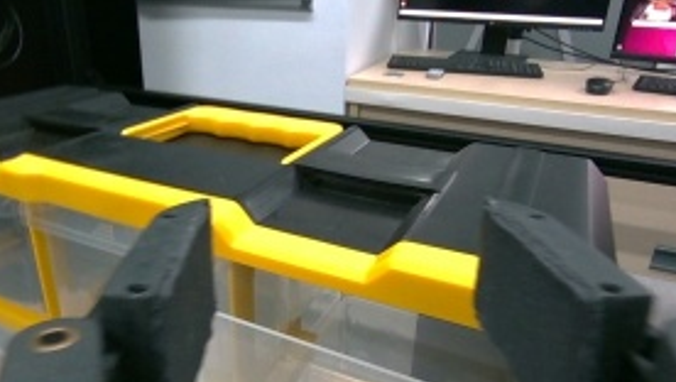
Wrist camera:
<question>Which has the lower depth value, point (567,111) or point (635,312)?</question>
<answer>point (635,312)</answer>
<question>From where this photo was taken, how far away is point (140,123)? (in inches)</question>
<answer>approximately 12 inches</answer>
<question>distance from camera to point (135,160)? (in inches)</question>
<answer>approximately 10 inches</answer>
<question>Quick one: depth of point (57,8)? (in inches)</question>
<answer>approximately 52 inches</answer>
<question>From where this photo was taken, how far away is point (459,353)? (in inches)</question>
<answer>approximately 8 inches</answer>
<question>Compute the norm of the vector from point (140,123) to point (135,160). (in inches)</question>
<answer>approximately 3 inches</answer>
